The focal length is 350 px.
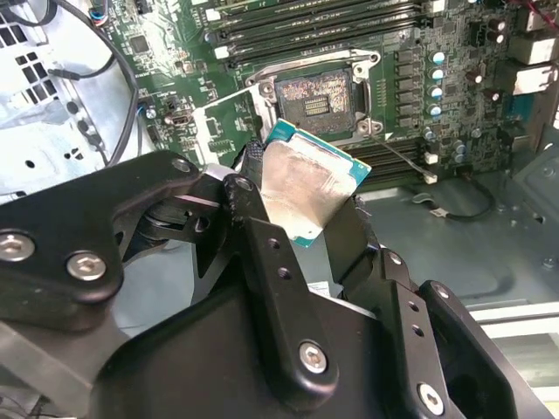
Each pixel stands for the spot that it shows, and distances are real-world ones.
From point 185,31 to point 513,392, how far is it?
0.884ft

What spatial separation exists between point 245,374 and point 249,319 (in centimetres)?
1.3

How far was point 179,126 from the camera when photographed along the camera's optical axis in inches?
11.47

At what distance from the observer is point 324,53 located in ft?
0.835

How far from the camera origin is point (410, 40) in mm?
249

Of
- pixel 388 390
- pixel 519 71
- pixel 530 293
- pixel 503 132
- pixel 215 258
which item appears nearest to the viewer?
pixel 388 390

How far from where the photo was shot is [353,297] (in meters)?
0.113

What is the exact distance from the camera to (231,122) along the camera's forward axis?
0.946 ft

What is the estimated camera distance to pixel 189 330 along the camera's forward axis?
0.207 feet

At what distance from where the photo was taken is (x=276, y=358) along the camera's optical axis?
0.199 feet

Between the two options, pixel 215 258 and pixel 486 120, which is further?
pixel 486 120

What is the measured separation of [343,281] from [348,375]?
0.192 feet

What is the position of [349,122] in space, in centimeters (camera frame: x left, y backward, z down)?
(-5.9, -28.2, -6.9)

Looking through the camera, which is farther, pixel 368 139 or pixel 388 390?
pixel 368 139

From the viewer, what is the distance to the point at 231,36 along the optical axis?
0.804ft

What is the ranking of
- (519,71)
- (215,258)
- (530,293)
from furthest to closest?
1. (519,71)
2. (530,293)
3. (215,258)

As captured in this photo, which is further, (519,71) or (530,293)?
(519,71)

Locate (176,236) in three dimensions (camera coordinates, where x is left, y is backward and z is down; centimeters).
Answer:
(3.0, -10.3, 0.8)

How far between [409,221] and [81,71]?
0.295m

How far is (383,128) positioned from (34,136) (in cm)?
25.1

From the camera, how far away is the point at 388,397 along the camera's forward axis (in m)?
0.069

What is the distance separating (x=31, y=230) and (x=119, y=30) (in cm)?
24.1

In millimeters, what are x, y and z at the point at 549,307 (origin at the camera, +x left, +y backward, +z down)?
(-152, -192, 56)
